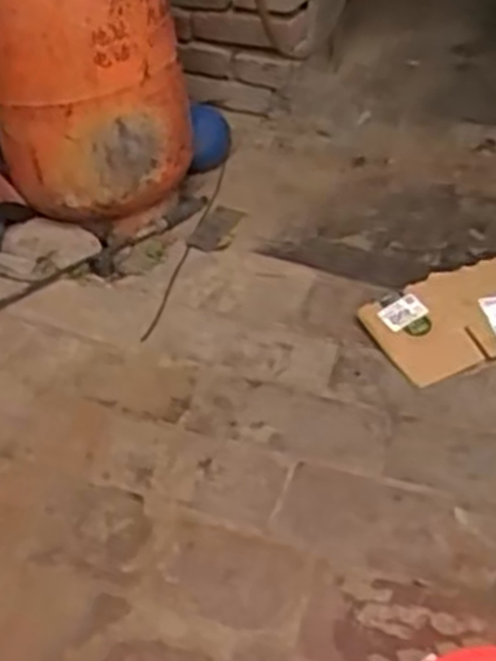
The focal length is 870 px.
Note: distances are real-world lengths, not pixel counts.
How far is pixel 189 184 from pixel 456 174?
0.455 meters

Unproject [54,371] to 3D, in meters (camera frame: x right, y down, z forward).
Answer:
(-0.259, 0.054, 1.138)

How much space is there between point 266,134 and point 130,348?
24.15 inches

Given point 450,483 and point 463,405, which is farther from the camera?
point 463,405

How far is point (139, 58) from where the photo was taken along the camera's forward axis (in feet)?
4.034

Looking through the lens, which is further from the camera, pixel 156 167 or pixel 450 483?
pixel 156 167

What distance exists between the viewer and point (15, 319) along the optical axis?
122.0 cm

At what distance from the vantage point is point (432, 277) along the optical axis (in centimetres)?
121.6

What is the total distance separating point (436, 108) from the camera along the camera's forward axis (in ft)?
5.014

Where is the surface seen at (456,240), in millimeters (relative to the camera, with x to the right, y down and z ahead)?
(306, -137, 1328)

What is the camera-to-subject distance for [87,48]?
117.7cm

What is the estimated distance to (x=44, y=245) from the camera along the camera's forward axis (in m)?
1.335

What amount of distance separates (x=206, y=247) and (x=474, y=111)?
0.526 meters

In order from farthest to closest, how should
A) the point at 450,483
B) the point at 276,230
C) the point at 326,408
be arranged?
the point at 276,230 > the point at 326,408 > the point at 450,483

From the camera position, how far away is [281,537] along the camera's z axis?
933 mm

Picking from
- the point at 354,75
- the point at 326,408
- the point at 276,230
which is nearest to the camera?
the point at 326,408

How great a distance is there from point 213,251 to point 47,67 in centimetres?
38.0

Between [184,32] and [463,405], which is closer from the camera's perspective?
[463,405]

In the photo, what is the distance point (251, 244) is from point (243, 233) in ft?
0.102

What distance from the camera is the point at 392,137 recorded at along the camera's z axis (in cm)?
152.1

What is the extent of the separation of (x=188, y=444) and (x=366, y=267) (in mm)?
433

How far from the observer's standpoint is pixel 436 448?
104.2 centimetres

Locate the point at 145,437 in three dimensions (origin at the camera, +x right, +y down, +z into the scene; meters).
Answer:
(-0.125, 0.128, 1.049)
